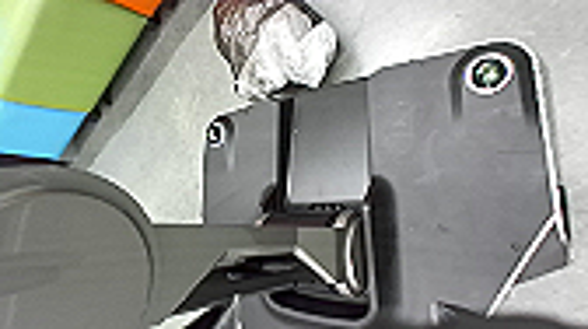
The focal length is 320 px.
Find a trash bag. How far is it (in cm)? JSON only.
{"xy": [274, 36], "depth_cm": 76.0}
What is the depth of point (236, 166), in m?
0.70
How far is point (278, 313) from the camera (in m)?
0.57
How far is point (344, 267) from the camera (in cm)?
42.1
